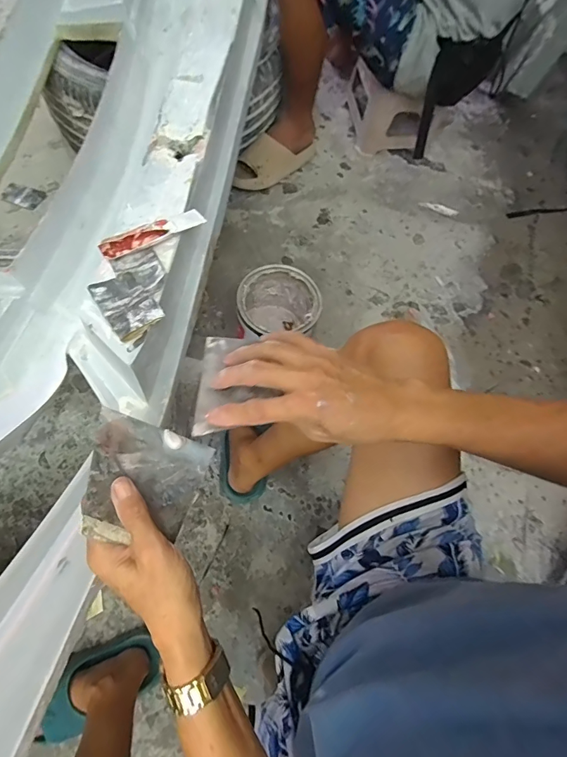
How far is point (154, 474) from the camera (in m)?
0.328
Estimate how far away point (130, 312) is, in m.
0.561
